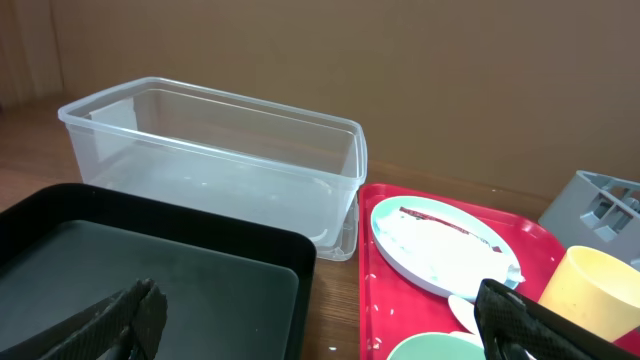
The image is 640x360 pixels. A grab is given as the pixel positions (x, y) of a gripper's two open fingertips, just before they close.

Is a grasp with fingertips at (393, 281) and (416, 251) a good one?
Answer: Yes

